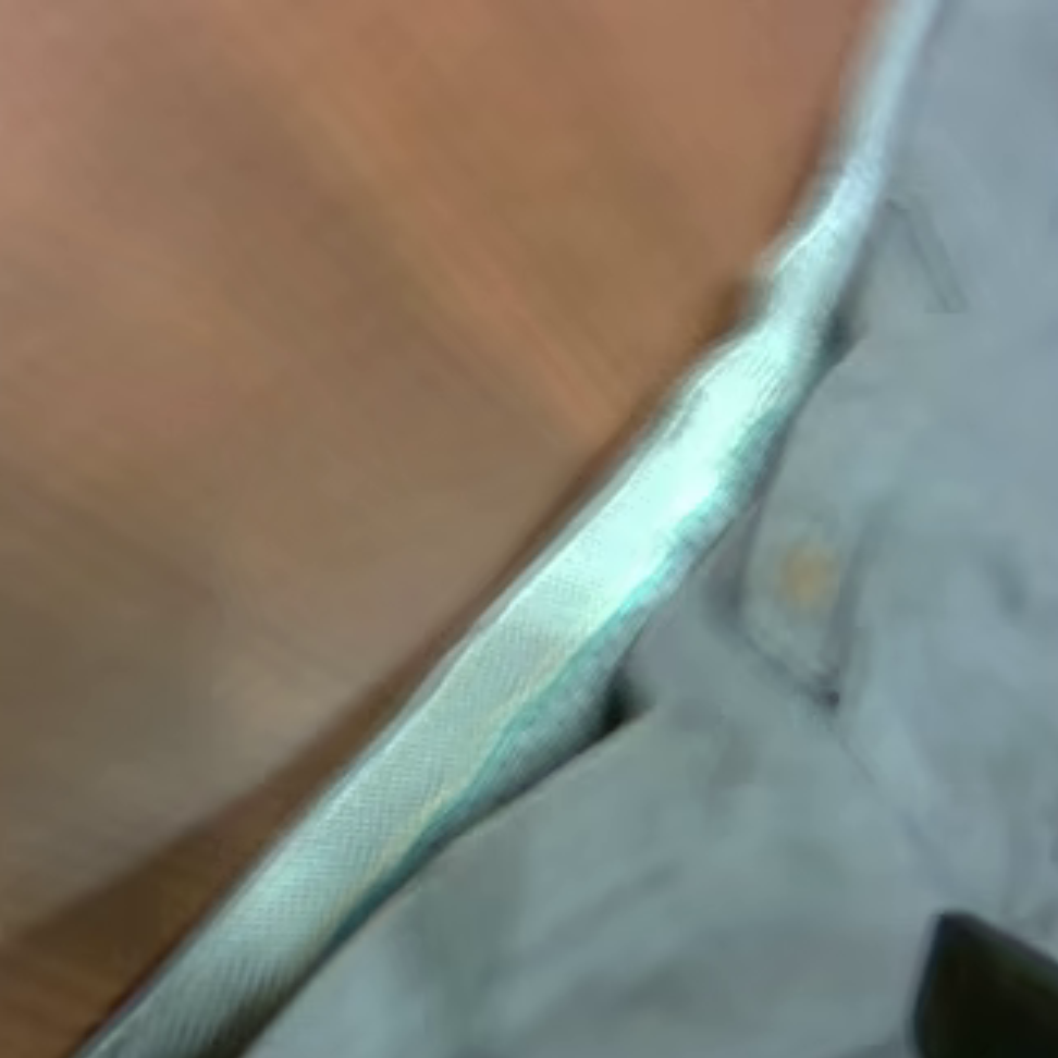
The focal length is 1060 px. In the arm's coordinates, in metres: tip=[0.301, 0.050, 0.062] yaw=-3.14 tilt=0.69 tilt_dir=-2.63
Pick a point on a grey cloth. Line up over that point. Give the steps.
Grey cloth: at (1013, 667)
Where the gripper would land: (111, 755)
Error right in the picture ≈ 0.286 m
Error up in the picture ≈ -0.021 m (measured in the arm's xy plane; from this camera angle, the point appears above the landing spot)
Picture right, in the arm's axes = (cos(yaw), sin(yaw)) = (cos(-3.14), sin(-3.14)) = (-1.000, -0.002)
Picture up, in the arm's axes = (-sin(yaw), cos(yaw)) = (0.002, -1.000)
Move = error right × picture right + error up × picture up = 0.286 × (-1.000, -0.002) + (-0.021) × (0.002, -1.000) = (-0.286, 0.020) m
Target = tip + move = (0.301, 0.050) + (-0.286, 0.020) = (0.015, 0.070) m
Distance to move = √((-0.286)² + 0.020²) = 0.287 m
Already lined up (within 0.02 m)? 0.287 ≥ 0.02, so no
